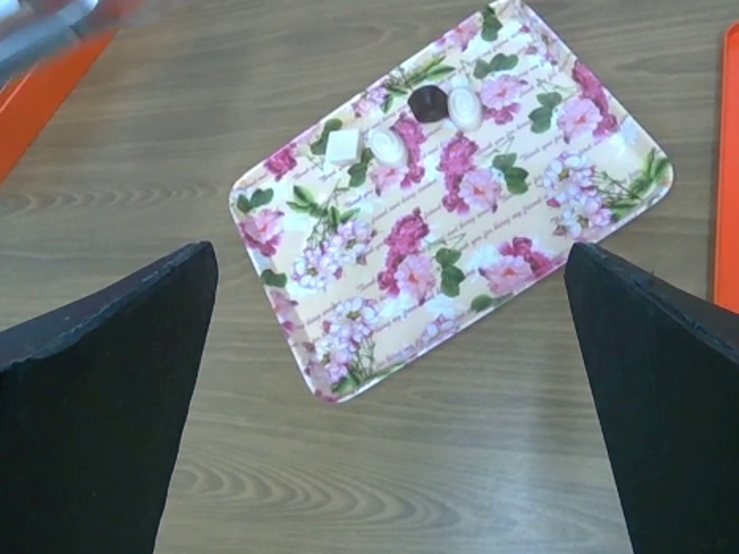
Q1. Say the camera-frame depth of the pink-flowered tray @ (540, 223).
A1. 44.0 cm

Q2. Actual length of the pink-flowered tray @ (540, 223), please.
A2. 29.8 cm

